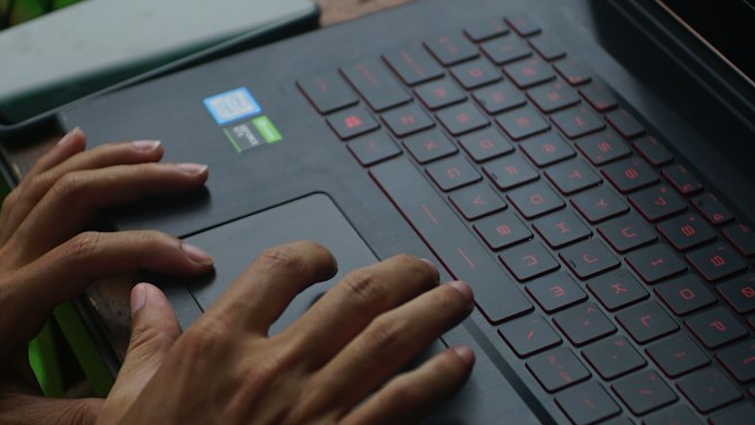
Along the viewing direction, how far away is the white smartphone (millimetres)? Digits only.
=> 842
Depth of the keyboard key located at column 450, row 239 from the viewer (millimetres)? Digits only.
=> 722
